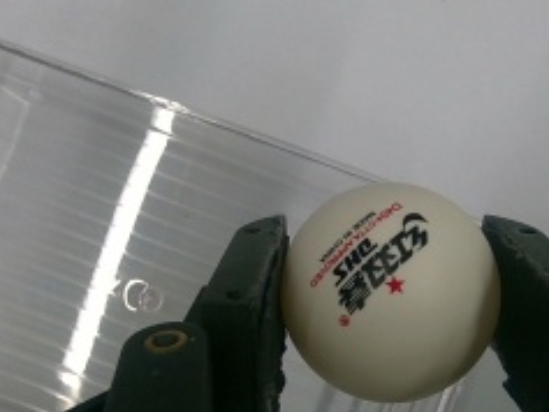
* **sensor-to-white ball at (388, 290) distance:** 2.7 inches.
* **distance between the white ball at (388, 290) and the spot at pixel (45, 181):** 8.9 inches.
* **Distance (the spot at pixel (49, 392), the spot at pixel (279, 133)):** 6.6 inches.
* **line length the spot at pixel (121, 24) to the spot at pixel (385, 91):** 5.2 inches.
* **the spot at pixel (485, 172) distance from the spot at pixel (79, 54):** 8.1 inches.
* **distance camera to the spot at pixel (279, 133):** 9.8 inches.
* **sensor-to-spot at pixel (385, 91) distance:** 9.6 inches.
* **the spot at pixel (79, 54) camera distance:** 10.2 inches.
